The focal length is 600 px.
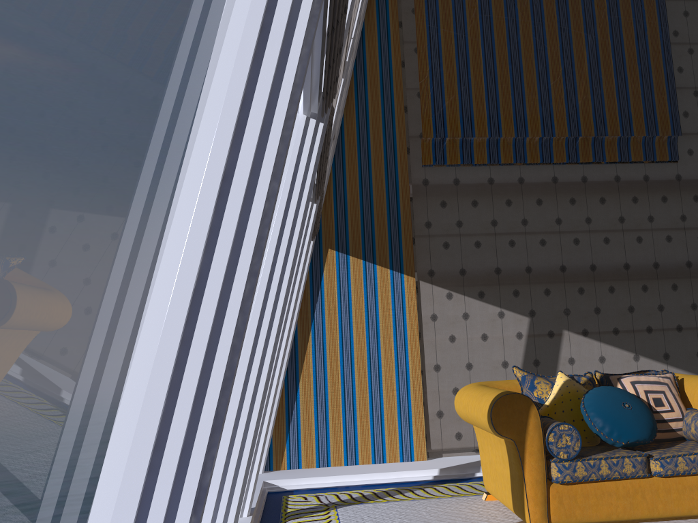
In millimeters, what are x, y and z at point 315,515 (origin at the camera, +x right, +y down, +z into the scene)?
(-320, 1704, 4152)

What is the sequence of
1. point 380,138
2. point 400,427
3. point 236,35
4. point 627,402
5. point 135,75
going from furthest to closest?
point 135,75, point 380,138, point 400,427, point 627,402, point 236,35

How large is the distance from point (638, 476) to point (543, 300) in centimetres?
249

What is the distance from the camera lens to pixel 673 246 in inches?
240

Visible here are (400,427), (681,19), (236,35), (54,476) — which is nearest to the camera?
(236,35)

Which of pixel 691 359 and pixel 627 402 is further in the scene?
pixel 691 359

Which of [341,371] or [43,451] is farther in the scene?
[43,451]

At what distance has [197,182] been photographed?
11.2ft

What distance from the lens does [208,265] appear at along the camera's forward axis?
1096 mm

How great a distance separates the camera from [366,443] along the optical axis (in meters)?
5.51

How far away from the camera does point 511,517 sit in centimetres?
389

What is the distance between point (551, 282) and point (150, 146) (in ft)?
61.1

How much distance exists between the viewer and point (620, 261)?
6.02 meters

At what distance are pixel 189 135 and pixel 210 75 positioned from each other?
1905 cm

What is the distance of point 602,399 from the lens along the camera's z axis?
379cm

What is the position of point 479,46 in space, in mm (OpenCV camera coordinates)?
(1172, -2210, 6033)

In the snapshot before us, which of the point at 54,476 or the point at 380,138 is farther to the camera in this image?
the point at 54,476

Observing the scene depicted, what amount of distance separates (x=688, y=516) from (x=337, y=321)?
312 cm

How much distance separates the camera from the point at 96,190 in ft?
68.6

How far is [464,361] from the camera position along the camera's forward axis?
573 centimetres

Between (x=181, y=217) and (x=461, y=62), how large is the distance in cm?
374

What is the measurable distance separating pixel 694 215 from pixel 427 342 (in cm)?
307

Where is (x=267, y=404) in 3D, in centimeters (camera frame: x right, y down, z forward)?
(-62, 90, 400)
